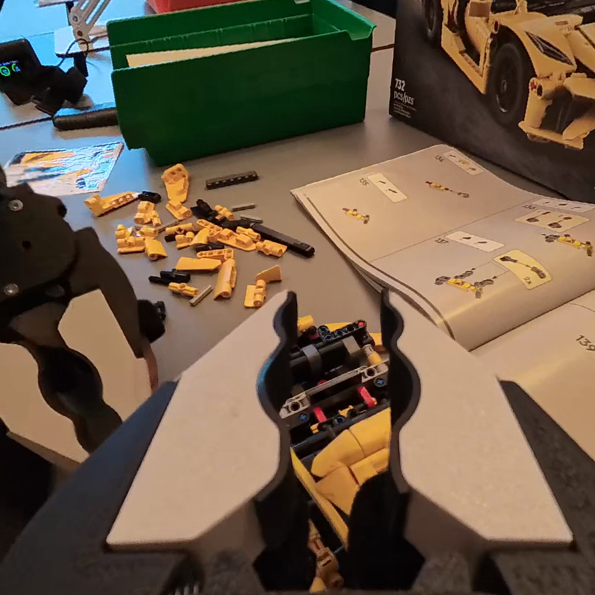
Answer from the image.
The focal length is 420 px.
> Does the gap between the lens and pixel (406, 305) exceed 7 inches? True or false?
False.
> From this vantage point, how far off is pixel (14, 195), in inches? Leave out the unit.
8.9
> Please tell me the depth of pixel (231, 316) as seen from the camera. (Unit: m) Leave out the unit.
0.328
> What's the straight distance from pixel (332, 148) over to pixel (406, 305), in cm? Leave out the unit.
43.0
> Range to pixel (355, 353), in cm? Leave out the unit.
25.0
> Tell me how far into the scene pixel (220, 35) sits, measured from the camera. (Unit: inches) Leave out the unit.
24.8
